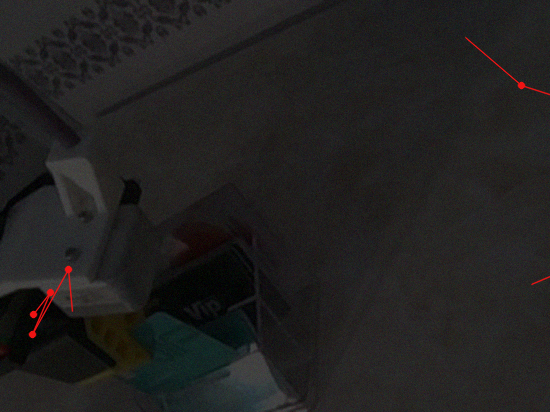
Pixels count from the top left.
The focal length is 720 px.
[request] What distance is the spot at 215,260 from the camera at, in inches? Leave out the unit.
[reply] 16.5
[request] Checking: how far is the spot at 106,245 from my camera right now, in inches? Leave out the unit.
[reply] 11.8
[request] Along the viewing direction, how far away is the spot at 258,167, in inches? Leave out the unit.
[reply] 23.0
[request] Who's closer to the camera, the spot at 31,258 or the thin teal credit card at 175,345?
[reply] spot at 31,258
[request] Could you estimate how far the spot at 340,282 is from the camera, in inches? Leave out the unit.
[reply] 17.3
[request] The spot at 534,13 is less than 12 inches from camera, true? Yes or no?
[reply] No.
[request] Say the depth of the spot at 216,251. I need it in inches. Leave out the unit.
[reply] 16.5
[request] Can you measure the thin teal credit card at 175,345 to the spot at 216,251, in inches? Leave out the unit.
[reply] 2.3
